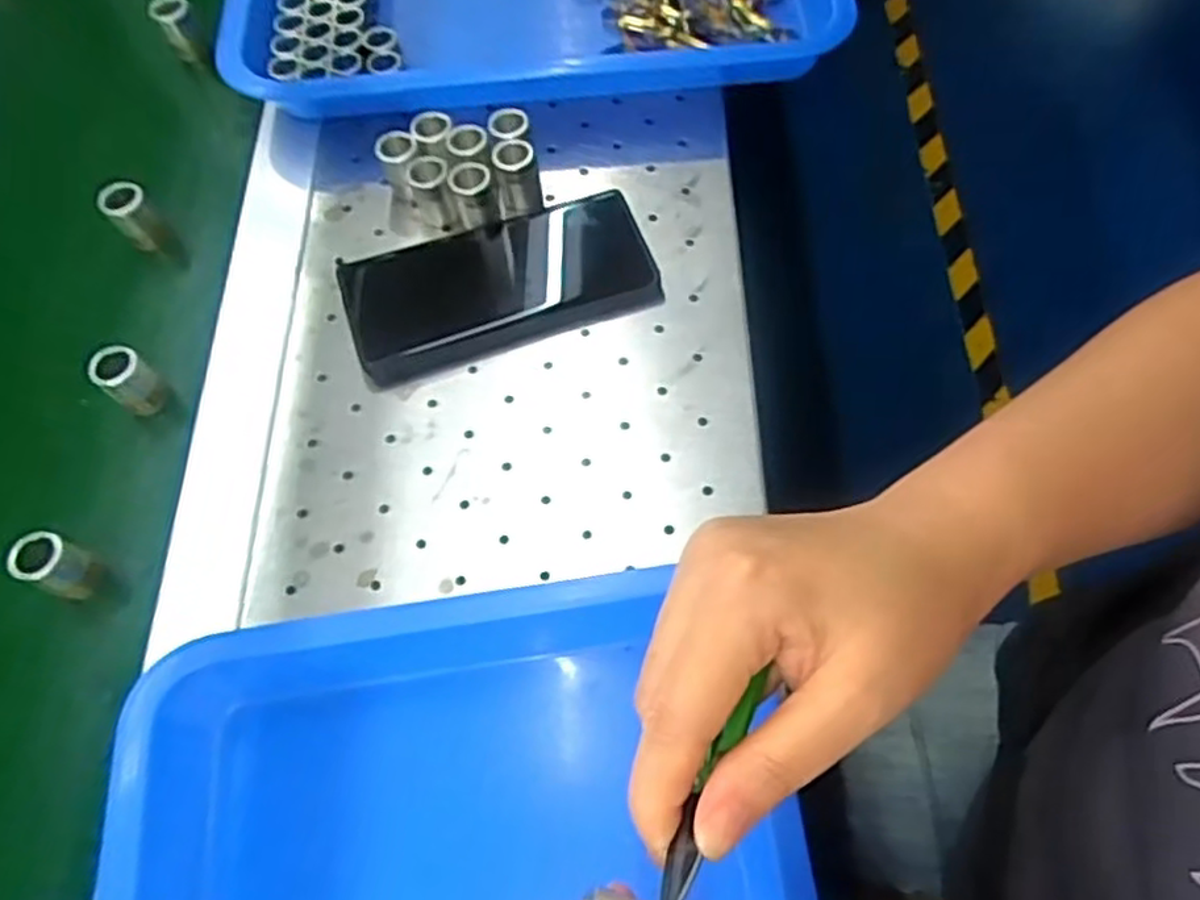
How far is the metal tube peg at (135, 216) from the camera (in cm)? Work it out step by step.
Edges: (106, 184), (164, 247)
Actual size across the line of sight ≈ 4.9 cm
Size in the image = √((164 − 106)² + (247 − 184)²) = 86 px
Focal length ≈ 840 px
Depth = focal length × actual size ÷ size in the image = 840 × 4.9 ÷ 86 = 47.9 cm
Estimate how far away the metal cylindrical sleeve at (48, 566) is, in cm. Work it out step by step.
Edges: (8, 548), (103, 582)
Actual size across the line of sight ≈ 4.7 cm
Size in the image = √((103 − 8)² + (582 − 548)²) = 101 px
Depth = focal length × actual size ÷ size in the image = 840 × 4.7 ÷ 101 = 39.1 cm
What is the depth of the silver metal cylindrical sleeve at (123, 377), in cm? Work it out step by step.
Edges: (94, 352), (165, 410)
Actual size across the line of sight ≈ 4.7 cm
Size in the image = √((165 − 94)² + (410 − 352)²) = 92 px
Depth = focal length × actual size ÷ size in the image = 840 × 4.7 ÷ 92 = 42.9 cm
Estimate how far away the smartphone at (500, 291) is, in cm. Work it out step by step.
Edges: (349, 330), (650, 250)
Actual size across the line of sight ≈ 17.0 cm
Size in the image = √((650 − 349)² + (330 − 250)²) = 311 px
Depth = focal length × actual size ÷ size in the image = 840 × 17.0 ÷ 311 = 45.9 cm
